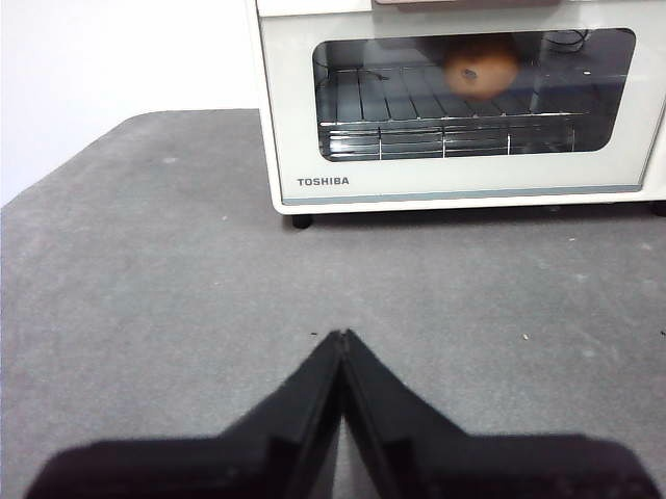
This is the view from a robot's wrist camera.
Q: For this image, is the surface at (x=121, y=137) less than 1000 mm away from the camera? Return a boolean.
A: True
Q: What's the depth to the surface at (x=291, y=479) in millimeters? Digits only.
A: 68
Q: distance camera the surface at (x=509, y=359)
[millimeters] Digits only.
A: 280
